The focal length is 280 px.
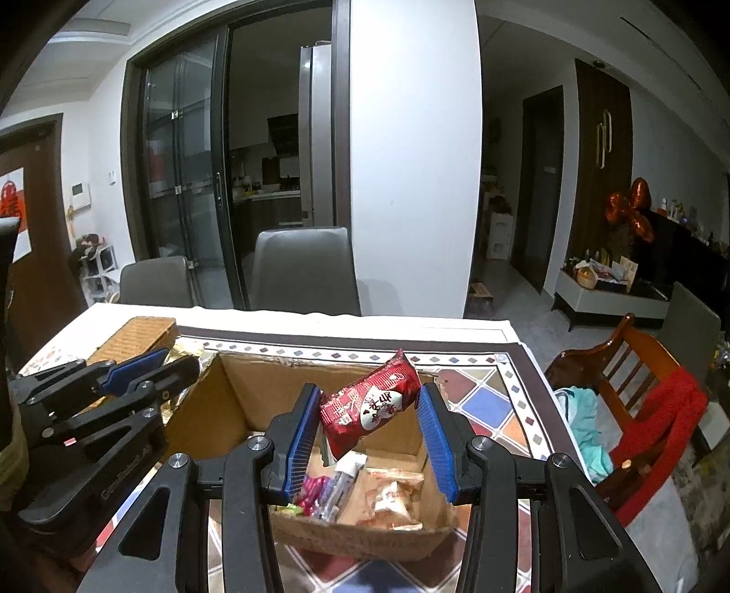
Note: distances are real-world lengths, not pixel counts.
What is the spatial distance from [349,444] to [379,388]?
0.090ft

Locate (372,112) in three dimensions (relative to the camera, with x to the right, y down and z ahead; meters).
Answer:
(0.017, -0.885, 1.006)

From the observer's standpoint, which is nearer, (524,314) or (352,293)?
(352,293)

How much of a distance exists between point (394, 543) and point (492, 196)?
375.6cm

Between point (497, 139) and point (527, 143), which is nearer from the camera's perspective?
point (527, 143)

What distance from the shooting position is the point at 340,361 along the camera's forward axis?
0.502 m

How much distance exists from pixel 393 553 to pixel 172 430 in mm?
211

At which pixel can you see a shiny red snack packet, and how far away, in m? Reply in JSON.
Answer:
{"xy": [369, 405], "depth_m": 0.114}

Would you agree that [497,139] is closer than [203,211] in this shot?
No

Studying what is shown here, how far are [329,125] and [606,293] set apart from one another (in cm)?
222.4

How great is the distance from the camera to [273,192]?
3150 millimetres

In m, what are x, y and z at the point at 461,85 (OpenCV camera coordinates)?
(0.409, -1.018, 0.895)

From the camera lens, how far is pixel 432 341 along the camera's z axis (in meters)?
0.551

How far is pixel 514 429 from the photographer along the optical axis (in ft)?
1.148

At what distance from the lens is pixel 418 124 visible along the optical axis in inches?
40.14

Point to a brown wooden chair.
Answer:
[625,365]

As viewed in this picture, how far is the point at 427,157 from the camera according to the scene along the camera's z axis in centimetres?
109.4

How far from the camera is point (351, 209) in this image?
4.081 feet

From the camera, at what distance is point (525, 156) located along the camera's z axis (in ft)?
8.171
